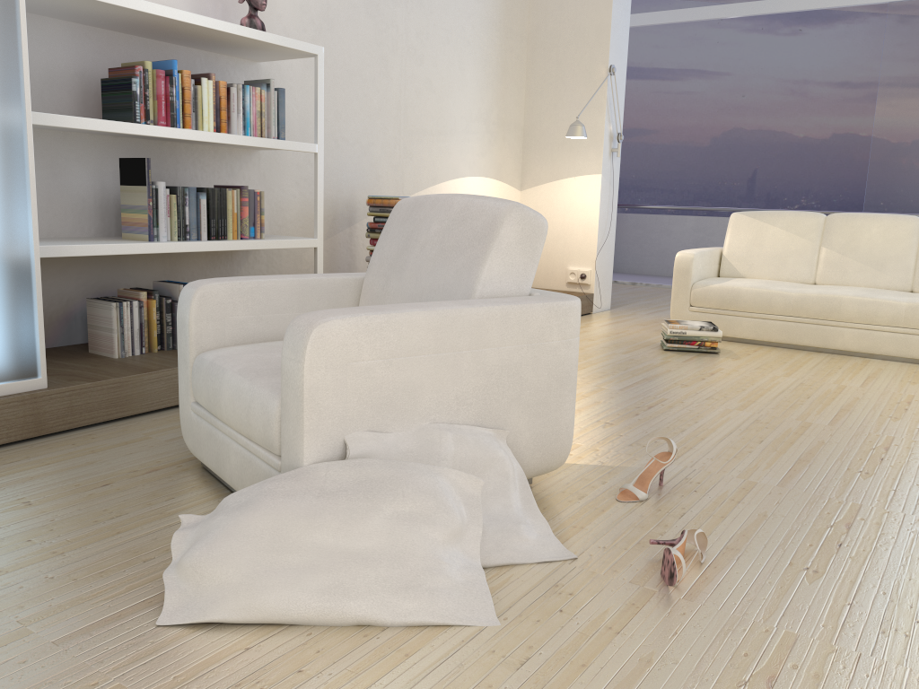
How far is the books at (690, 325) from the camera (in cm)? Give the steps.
Edge pixels: (662, 324), (717, 327)
Actual size: about 33.6 cm
Size in the image = sqrt((717 - 662)^2 + (327 - 324)^2) = 55 px
Focal length: about 800 px
Depth = focal length * actual size / size in the image = 800 * 33.6 / 55 = 488.7 cm
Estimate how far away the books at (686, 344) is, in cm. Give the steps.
Edge pixels: (660, 343), (718, 346)
Actual size: about 35.2 cm
Size in the image = sqrt((718 - 660)^2 + (346 - 343)^2) = 58 px
Depth = focal length * actual size / size in the image = 800 * 35.2 / 58 = 485.5 cm
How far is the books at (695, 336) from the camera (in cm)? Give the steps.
Edge pixels: (662, 337), (722, 336)
Actual size: about 36.3 cm
Size in the image = sqrt((722 - 662)^2 + (337 - 336)^2) = 60 px
Depth = focal length * actual size / size in the image = 800 * 36.3 / 60 = 484.0 cm
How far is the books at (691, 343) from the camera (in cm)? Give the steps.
Edge pixels: (661, 343), (719, 343)
Actual size: about 34.9 cm
Size in the image = 719 - 661 = 58 px
Depth = focal length * actual size / size in the image = 800 * 34.9 / 58 = 481.4 cm
